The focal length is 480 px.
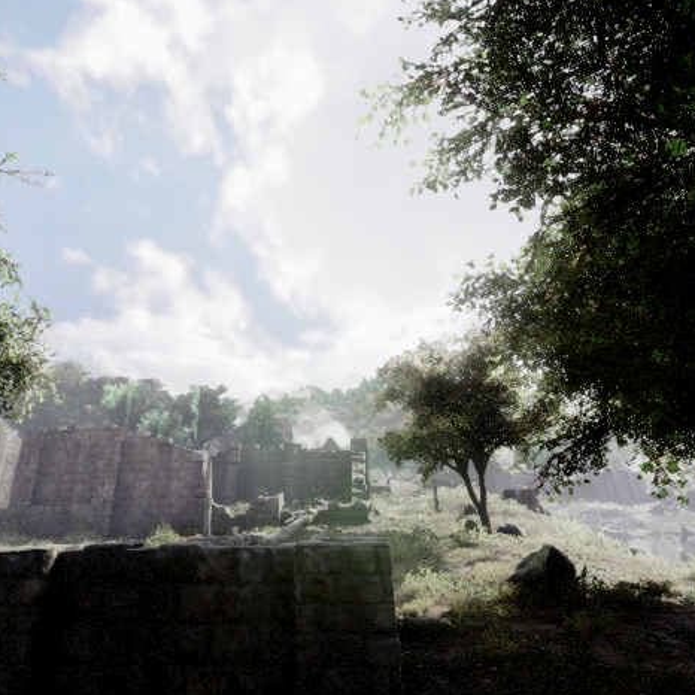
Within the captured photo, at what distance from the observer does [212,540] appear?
1646 cm

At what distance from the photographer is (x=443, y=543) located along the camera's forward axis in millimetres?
20514

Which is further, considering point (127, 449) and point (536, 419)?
point (127, 449)

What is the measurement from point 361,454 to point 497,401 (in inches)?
439

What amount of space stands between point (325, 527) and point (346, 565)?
19510mm

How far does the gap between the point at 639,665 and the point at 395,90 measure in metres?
10.3

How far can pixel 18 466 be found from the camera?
89.9 feet

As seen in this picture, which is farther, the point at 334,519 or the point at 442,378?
the point at 334,519

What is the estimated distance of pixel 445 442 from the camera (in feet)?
79.2

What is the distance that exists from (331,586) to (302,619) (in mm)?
542

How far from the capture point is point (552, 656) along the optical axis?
948 centimetres

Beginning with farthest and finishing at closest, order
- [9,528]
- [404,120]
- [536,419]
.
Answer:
[9,528] → [536,419] → [404,120]

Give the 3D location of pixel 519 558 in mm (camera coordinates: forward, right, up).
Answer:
(17850, 5790, -7067)

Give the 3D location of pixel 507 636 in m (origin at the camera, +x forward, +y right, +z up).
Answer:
(11.04, 3.27, -5.92)

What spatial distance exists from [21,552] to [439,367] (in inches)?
760

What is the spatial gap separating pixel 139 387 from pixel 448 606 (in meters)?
66.5

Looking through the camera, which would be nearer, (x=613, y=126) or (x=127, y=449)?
(x=613, y=126)

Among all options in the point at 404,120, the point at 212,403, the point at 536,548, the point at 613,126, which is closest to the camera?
the point at 613,126

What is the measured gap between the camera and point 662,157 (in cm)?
231

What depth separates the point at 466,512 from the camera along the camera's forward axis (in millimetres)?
29623

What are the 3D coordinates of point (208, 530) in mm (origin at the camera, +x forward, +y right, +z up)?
(23845, -6871, -8747)

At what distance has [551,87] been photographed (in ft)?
11.6

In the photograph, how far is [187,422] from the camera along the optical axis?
2776 inches
